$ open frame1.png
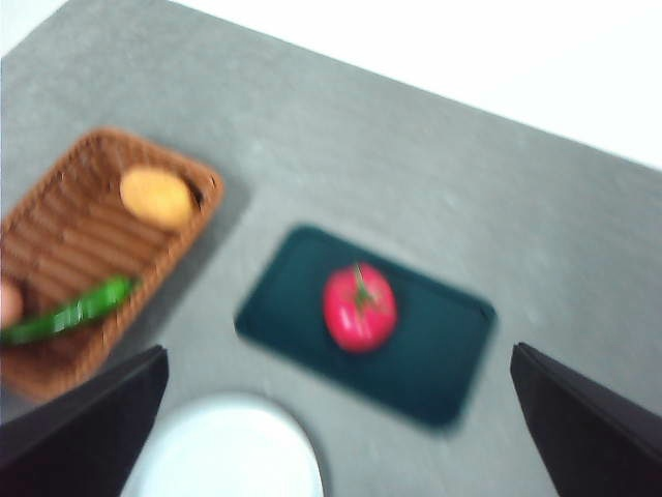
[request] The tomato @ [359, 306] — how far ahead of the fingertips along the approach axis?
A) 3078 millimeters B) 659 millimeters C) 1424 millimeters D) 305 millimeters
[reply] D) 305 millimeters
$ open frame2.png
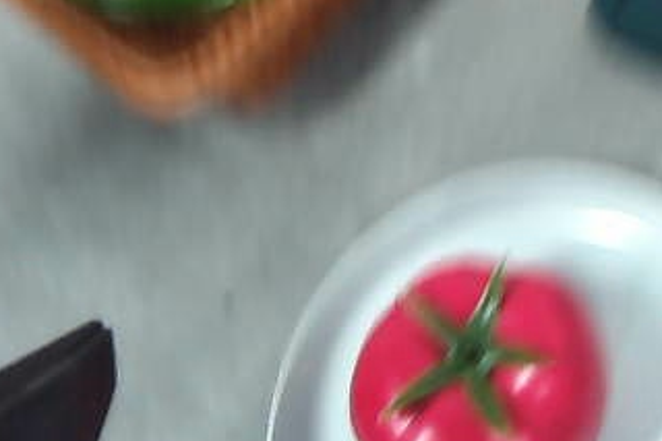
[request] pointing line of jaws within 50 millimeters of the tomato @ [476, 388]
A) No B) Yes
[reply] A) No
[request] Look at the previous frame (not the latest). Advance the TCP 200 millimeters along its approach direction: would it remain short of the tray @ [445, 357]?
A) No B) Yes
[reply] B) Yes
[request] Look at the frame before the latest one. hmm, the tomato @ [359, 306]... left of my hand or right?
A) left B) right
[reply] B) right
